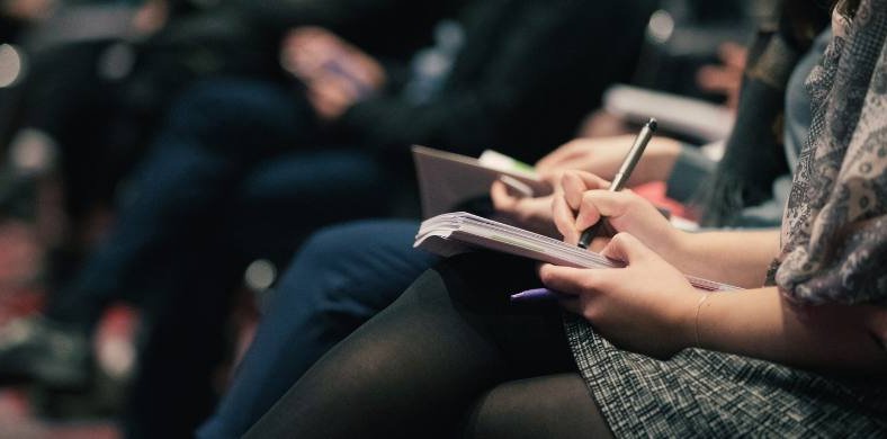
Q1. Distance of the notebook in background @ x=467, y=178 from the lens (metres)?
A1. 1.82 m.

